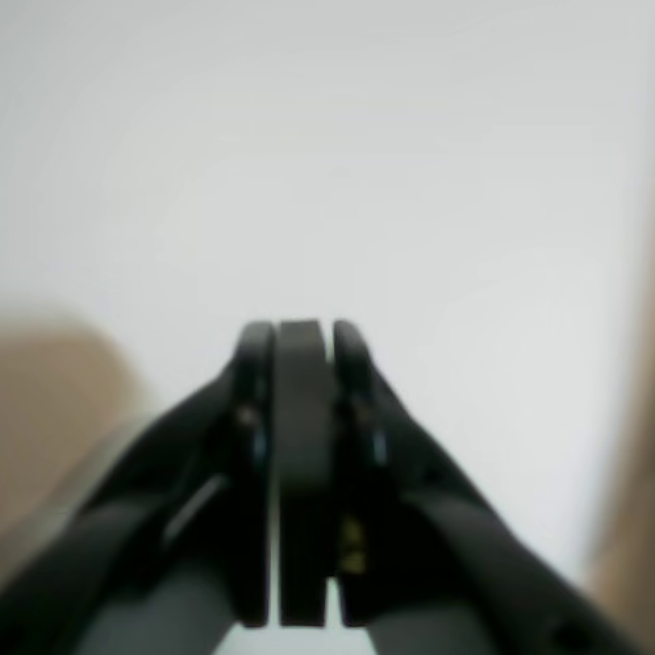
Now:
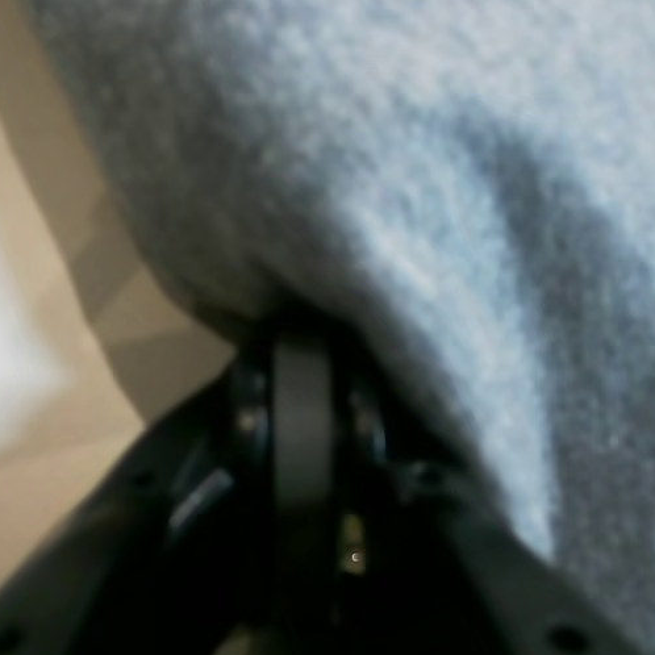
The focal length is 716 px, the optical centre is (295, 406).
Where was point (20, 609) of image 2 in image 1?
on the gripper
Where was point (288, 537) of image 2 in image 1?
moved
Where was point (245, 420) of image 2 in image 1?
on the gripper
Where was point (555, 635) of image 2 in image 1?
on the gripper
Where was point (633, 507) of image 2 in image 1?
out of view
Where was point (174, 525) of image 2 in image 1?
on the gripper
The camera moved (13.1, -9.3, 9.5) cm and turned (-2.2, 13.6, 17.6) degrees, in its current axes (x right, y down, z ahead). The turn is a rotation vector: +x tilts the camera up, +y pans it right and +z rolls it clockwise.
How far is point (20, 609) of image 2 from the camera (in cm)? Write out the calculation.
In image 1: it moves with the camera, so can't triangulate
Depth by eye ≈ 6.5 cm
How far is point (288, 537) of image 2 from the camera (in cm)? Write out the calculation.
In image 1: it moved, so can't triangulate
Depth by eye ≈ 9.6 cm
